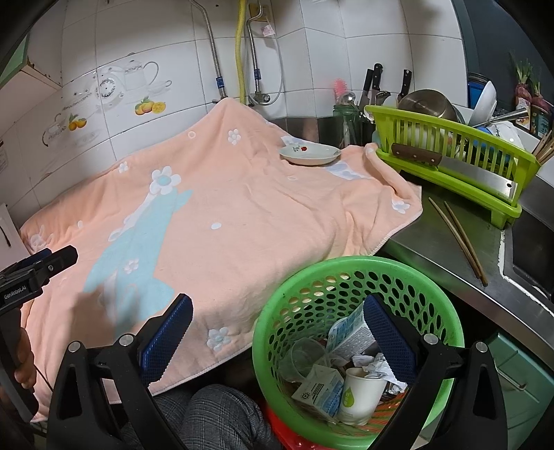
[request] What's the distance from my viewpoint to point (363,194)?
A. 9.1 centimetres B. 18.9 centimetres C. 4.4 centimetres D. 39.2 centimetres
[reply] D. 39.2 centimetres
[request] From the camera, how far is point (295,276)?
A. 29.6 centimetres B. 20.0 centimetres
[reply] A. 29.6 centimetres
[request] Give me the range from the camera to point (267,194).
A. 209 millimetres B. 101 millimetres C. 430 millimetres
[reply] C. 430 millimetres
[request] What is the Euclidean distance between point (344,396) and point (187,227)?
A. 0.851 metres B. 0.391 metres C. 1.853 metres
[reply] B. 0.391 metres
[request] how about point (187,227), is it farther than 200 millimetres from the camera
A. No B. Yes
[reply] B. Yes
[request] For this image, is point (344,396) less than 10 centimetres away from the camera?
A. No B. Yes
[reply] A. No
